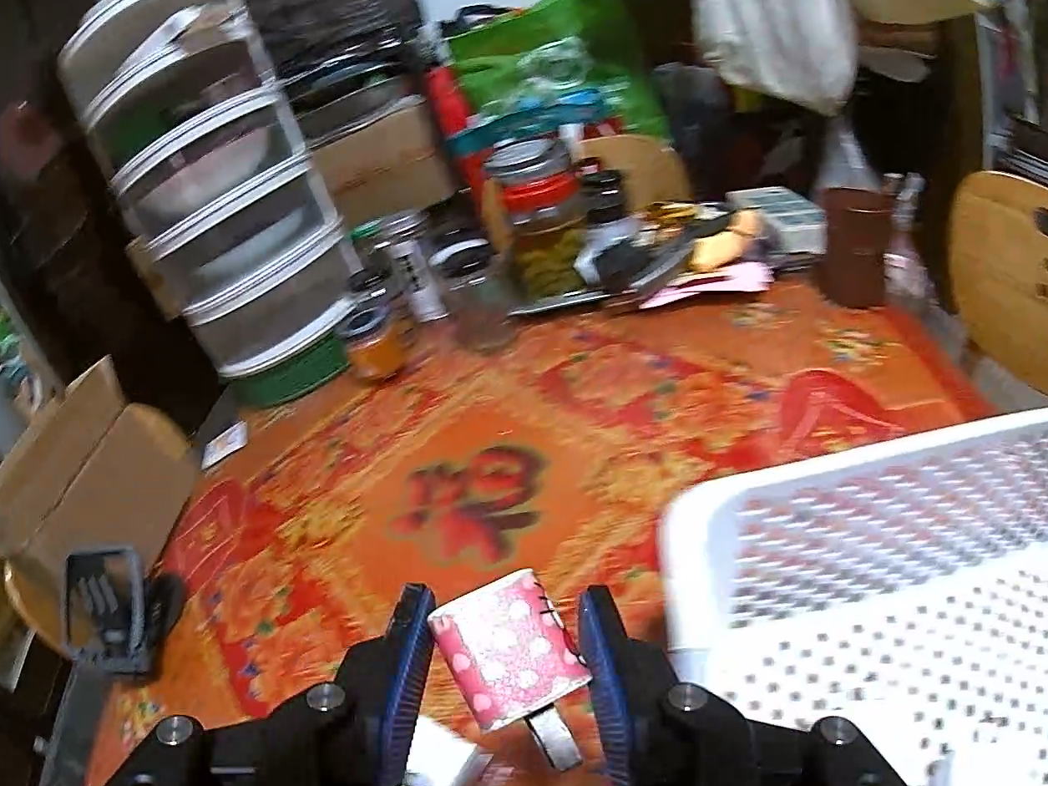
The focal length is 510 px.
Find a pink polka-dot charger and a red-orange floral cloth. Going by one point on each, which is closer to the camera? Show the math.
Pink polka-dot charger: at (508, 661), depth ≈ 10.4 cm
Red-orange floral cloth: at (488, 492), depth ≈ 41.3 cm
Compare the depths: 10.4 < 41.3
Answer: pink polka-dot charger
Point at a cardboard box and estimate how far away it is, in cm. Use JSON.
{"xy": [78, 475], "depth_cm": 38.6}
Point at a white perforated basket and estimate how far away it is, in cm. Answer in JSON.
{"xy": [696, 525], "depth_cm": 18.1}
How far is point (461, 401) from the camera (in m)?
0.52
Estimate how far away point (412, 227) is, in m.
0.56
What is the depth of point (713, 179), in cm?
92.4
